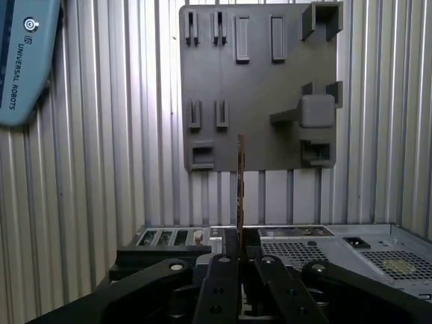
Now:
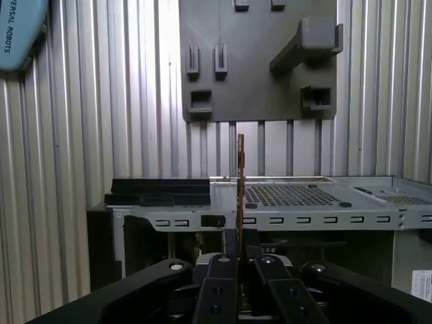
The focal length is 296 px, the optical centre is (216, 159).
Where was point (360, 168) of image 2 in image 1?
[359, 214]
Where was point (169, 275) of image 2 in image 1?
on the gripper
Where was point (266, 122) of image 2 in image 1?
[267, 171]
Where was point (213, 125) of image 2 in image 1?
[215, 174]
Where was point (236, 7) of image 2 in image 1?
[237, 60]
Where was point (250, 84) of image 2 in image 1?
[251, 135]
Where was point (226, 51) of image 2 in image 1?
[227, 106]
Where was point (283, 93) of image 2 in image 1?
[284, 143]
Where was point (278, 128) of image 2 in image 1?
[279, 176]
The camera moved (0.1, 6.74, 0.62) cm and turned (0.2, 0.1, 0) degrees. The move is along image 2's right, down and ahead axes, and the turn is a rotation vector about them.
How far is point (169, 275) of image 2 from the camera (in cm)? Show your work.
In image 1: it moves with the camera, so can't triangulate
Depth ≈ 10.5 cm
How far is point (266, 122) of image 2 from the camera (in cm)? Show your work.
In image 1: (267, 171)
Lens distortion: small
Without the rotation = (267, 171) rotated by (-0.2, -0.1, 0) degrees = (266, 172)
Shift in y = 172 - 122 = 50 px
Pixels from centre = 172 - 159 = 13 px
Depth = (focal length · move down - pixels from centre · move ahead) / shift = (296 · 6.74 - 13 · 0.62) / 50 = (1995.04 - 8.06) / 50 = 1986.98 / 50 = 39.7 cm
